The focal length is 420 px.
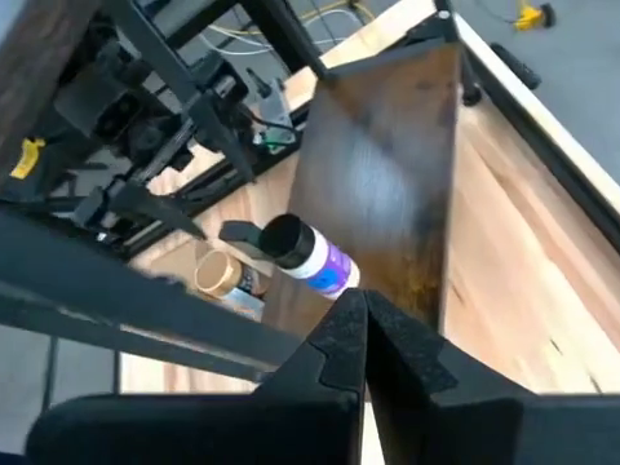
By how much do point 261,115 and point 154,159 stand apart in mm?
444

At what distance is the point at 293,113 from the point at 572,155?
45.8cm

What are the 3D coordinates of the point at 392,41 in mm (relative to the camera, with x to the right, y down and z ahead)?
(142, -329, 716)

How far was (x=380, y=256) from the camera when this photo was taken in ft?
1.41

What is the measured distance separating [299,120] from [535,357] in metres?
0.53

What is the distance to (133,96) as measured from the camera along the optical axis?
12.71 inches

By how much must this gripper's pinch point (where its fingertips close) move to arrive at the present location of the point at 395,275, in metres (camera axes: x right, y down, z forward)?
(0.071, 0.024, 0.303)

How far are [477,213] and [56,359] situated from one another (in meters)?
2.43

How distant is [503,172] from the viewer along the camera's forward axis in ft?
1.71

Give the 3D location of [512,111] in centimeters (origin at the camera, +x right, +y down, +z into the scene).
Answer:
(26.4, -15.8, 53.4)

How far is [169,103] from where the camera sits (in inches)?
14.67

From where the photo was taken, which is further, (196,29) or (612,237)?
(196,29)

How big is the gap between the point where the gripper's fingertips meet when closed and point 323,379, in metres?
0.05

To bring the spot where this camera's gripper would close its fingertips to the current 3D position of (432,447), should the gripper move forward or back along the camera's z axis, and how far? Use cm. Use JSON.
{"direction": "back", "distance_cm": 5.3}

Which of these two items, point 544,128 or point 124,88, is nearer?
point 124,88

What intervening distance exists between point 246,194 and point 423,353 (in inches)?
27.67

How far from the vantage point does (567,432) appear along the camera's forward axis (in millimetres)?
34

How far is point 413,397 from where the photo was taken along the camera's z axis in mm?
62

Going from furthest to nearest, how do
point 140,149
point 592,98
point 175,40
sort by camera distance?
1. point 592,98
2. point 175,40
3. point 140,149

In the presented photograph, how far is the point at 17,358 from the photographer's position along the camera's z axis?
243.8 cm

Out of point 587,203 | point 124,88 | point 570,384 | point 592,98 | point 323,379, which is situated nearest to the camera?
point 323,379

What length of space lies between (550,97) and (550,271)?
122.7cm

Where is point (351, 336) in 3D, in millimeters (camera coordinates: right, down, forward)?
(8, 19, 77)

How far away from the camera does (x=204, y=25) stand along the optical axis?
88.8cm

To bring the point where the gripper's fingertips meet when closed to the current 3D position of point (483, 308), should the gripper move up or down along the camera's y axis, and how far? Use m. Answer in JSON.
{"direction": "down", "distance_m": 0.066}

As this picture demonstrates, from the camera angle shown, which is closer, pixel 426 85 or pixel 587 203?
pixel 587 203

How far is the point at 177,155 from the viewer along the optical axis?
0.37 meters
